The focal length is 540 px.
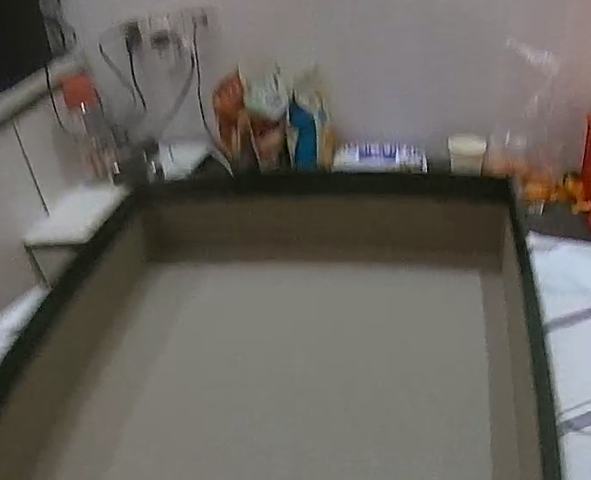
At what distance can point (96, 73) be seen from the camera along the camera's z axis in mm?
1248

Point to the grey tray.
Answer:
[283,382]

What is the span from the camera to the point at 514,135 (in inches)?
39.29

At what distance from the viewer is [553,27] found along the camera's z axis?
0.915 metres

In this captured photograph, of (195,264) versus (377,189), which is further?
(195,264)

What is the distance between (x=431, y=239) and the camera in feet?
1.036

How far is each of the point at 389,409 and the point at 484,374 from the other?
5.1cm

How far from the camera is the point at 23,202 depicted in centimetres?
108.4

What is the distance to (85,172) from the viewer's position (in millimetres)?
1236

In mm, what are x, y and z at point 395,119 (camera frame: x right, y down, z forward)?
(204, -265, 1130)

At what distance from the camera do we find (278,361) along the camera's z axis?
0.267m

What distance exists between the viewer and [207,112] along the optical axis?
4.087 ft

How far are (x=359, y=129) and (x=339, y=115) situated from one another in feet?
0.175

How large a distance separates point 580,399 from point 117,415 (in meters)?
0.230

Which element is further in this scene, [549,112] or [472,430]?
[549,112]

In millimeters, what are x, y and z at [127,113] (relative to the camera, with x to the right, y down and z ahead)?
(-418, -333, 1289)

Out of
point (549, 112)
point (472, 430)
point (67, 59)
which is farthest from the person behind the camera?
point (67, 59)

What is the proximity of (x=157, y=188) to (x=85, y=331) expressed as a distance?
106 mm
